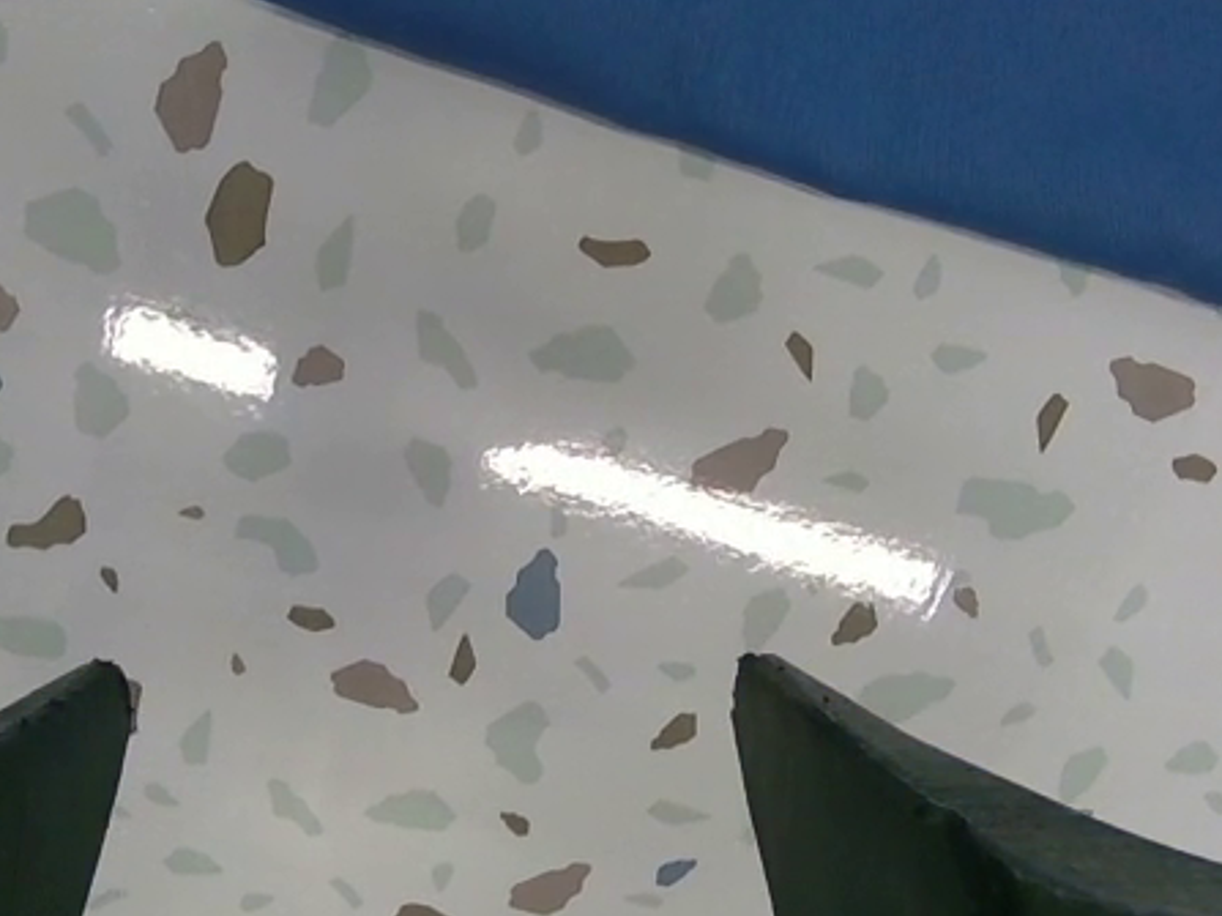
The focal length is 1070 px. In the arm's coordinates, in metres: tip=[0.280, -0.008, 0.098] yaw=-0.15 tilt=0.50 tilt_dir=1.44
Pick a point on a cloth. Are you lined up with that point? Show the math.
Cloth: at (1064, 45)
Going straight down, the gripper lands at: (450, 475)
Gap right in the image ≈ 0.114 m
Gap up in the image ≈ 0.088 m
Image right, in the arm's axes = (cos(yaw), sin(yaw)) = (cos(-0.15), sin(-0.15)) = (0.989, -0.149)
Image up, in the arm's axes = (-sin(yaw), cos(yaw)) = (0.149, 0.989)
Move = gap right × image right + gap up × image up = 0.114 × (0.989, -0.149) + 0.088 × (0.149, 0.989) = (0.126, 0.070) m
Target = tip + move = (0.280, -0.008) + (0.126, 0.070) = (0.406, 0.062) m
Length of the move = √(0.126² + 0.070²) = 0.144 m
Lined up (within 0.02 m)? 0.144 ≥ 0.02, so no
